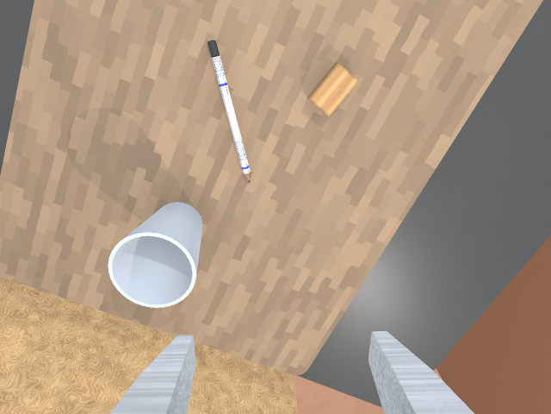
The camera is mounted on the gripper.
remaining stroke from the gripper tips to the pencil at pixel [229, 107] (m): 0.22
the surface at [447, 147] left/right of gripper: right
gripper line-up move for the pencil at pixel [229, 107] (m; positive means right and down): -0.04, -0.07
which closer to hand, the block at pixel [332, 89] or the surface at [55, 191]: block at pixel [332, 89]
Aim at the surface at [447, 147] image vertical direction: up
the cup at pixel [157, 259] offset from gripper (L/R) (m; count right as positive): -0.11
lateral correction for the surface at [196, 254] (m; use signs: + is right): -0.06
